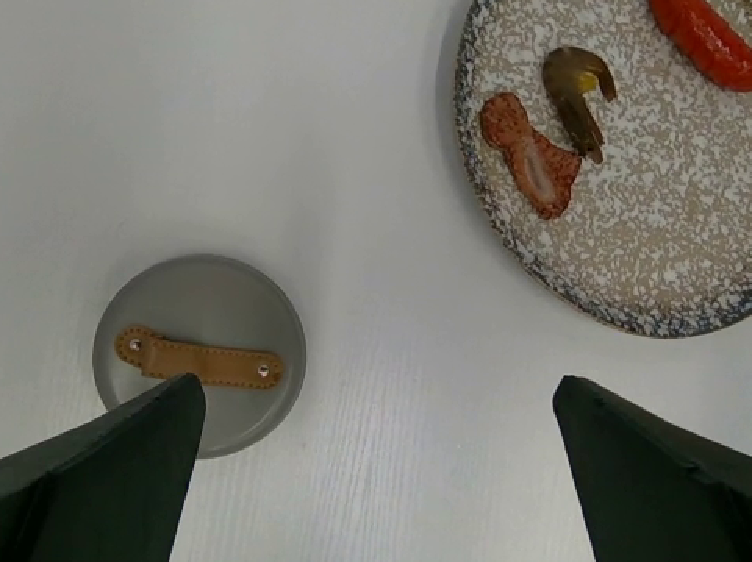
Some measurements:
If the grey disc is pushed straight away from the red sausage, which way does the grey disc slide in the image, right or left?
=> left
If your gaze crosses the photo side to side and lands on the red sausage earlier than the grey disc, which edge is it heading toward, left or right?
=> left
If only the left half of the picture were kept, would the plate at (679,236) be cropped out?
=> yes
